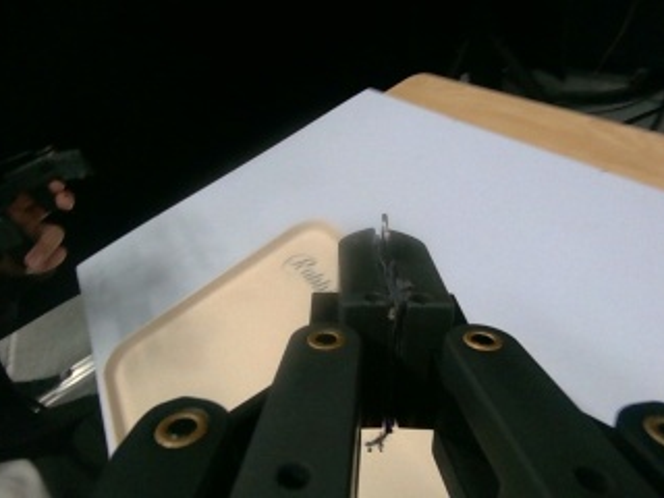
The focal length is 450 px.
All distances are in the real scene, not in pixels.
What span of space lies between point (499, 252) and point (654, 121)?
131.9 cm

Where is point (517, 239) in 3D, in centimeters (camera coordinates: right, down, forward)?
(16.2, -0.8, 39.4)

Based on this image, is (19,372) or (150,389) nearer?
(150,389)

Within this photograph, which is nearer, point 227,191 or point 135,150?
point 227,191

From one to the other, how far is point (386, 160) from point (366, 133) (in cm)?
8.2

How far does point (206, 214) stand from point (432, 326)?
0.550 m

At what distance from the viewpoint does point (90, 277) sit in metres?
0.575

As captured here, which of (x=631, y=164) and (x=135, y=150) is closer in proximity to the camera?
(x=631, y=164)

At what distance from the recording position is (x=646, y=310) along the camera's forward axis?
312mm

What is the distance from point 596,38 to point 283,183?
1233 mm

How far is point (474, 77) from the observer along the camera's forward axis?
1.579m

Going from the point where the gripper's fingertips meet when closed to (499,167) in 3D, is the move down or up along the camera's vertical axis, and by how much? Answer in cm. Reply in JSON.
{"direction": "up", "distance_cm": 9.2}

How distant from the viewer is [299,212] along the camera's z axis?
0.529m

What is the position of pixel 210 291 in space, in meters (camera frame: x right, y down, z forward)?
(-0.127, 0.044, 0.471)

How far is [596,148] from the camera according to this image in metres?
0.466

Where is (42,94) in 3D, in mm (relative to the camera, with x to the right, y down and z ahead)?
(-601, -321, 931)

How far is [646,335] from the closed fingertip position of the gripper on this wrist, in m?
0.280

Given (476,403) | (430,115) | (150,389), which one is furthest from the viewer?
(430,115)

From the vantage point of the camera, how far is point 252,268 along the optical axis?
1.577 feet

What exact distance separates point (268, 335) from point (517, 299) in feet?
0.698

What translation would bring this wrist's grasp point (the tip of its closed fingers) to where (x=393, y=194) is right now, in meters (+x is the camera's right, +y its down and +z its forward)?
(0.058, -0.067, 0.385)

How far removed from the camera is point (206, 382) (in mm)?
390

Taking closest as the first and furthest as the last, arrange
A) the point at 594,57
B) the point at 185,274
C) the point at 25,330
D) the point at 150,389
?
the point at 150,389 → the point at 185,274 → the point at 594,57 → the point at 25,330

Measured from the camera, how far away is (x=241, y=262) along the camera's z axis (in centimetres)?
47.8

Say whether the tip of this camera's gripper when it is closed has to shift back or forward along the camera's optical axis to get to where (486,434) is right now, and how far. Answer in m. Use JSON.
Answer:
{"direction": "back", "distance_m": 0.054}

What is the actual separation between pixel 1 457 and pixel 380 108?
593 mm

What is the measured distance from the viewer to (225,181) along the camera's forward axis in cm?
64.2
